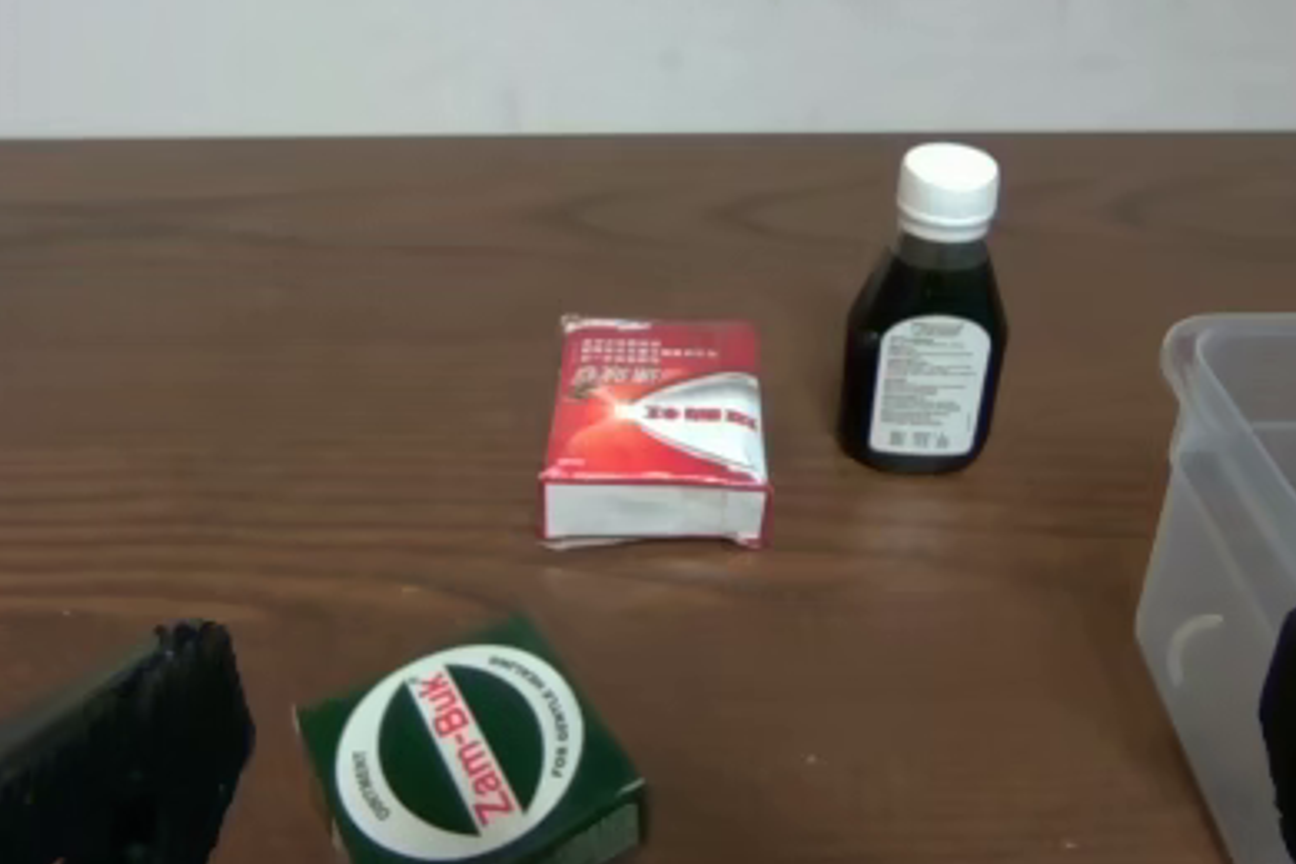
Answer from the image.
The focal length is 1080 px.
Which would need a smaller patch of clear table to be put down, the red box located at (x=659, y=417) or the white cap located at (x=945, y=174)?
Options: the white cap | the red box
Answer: the white cap
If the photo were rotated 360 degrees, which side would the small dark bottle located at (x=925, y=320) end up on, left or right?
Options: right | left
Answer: right
